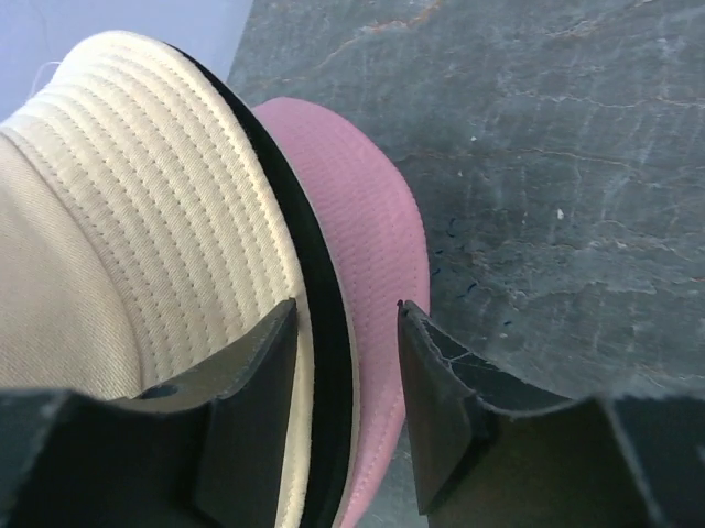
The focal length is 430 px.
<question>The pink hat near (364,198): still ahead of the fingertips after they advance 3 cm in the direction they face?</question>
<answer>Yes</answer>
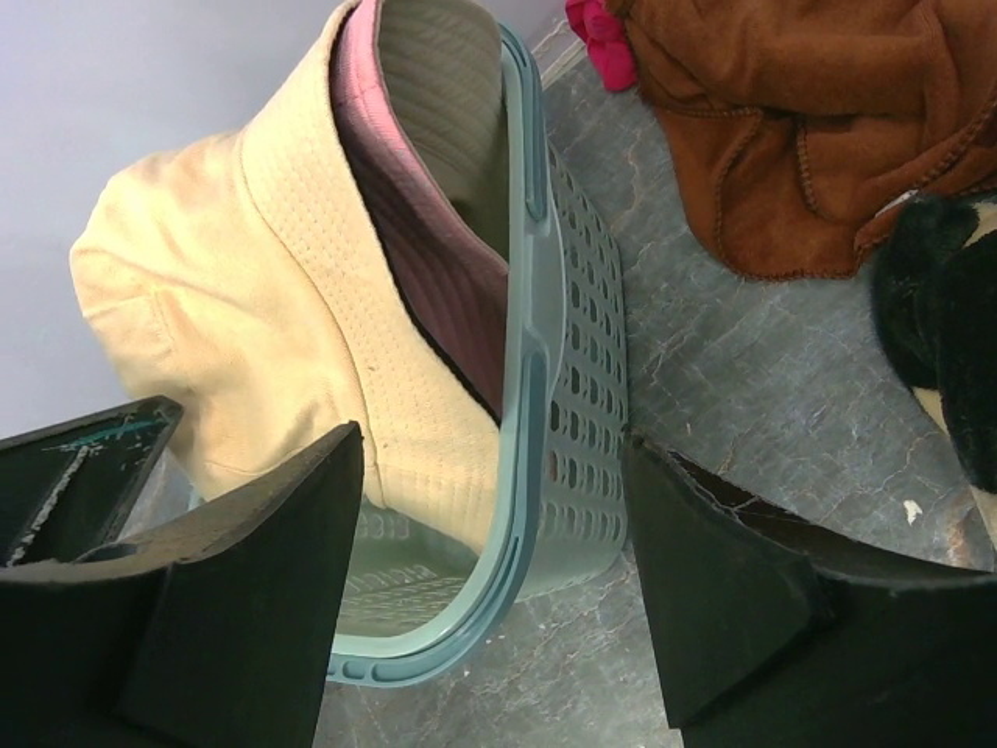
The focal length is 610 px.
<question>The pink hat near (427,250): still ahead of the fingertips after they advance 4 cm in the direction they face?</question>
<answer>Yes</answer>
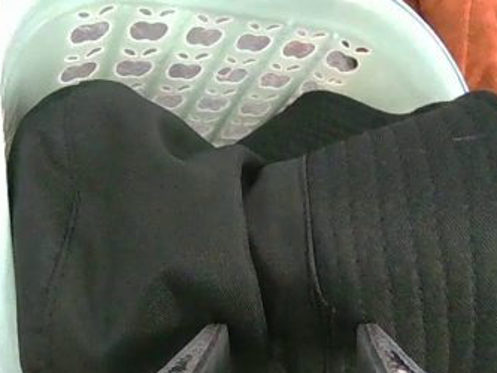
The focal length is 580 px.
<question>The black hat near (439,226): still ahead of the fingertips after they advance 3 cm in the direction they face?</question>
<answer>No</answer>
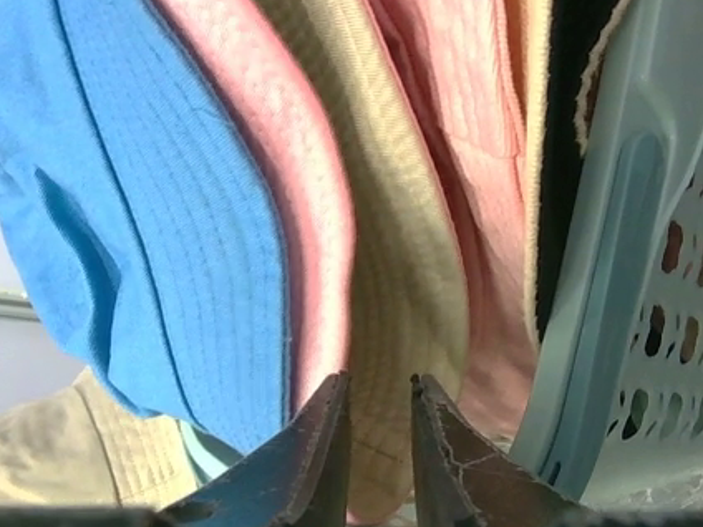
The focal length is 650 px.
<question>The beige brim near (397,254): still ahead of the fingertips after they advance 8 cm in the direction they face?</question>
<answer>No</answer>
